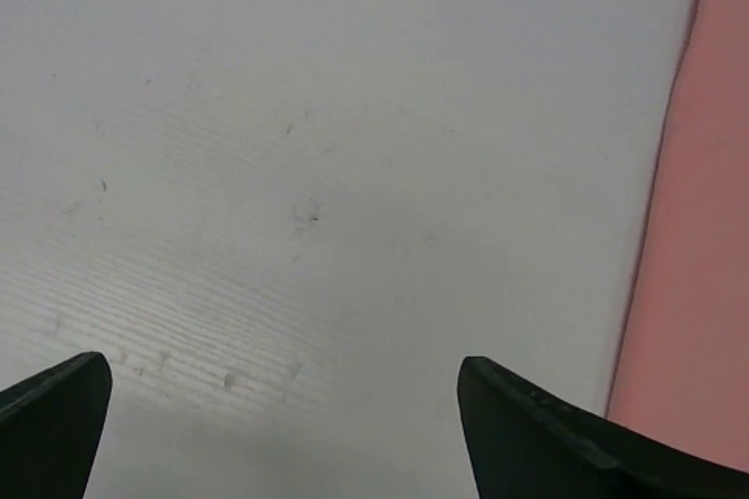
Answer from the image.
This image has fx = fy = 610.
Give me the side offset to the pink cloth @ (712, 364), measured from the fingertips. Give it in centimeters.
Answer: About 21.7cm right.
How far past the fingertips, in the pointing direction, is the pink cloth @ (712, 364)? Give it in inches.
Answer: The pink cloth @ (712, 364): 3.6in.
